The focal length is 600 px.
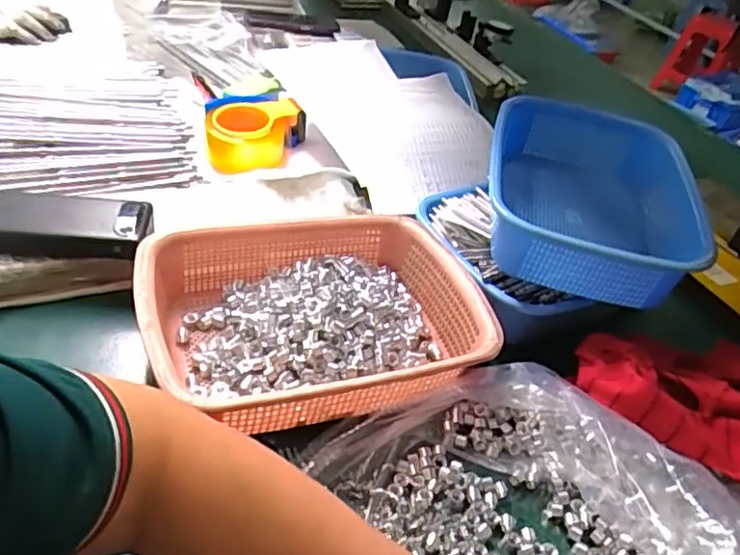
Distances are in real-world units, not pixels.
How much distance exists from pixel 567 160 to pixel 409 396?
15.23 inches

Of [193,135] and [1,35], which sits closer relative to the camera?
[193,135]

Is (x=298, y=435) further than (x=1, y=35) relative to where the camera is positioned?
No

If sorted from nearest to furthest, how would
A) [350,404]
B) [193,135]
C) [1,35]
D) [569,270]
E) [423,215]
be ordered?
[350,404], [569,270], [423,215], [193,135], [1,35]

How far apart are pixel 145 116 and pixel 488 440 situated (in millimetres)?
551

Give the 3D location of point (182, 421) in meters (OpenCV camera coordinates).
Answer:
(-0.097, 0.074, 0.311)

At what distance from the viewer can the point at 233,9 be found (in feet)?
3.668

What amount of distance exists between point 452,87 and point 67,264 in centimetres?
61.2

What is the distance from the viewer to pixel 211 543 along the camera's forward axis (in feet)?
1.014

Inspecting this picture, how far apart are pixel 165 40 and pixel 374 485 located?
88.9 centimetres

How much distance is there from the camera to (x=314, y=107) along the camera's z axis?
101.7 cm

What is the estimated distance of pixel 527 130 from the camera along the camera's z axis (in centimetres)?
72.9

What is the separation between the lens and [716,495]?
0.472 m

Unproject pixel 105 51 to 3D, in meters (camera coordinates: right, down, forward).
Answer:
(-0.443, -0.379, 1.010)

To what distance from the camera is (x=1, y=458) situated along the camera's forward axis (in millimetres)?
234

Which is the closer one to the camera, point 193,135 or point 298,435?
point 298,435

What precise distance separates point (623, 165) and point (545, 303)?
0.235 meters

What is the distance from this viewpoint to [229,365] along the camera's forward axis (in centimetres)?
51.5

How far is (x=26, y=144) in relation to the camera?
64.3 cm

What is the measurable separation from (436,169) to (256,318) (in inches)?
14.14

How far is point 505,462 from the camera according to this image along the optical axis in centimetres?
50.0

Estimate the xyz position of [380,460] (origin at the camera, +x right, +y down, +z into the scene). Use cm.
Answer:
(0.8, 14.5, 48.0)

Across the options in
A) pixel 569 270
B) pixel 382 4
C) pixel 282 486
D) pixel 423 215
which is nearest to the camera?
pixel 282 486
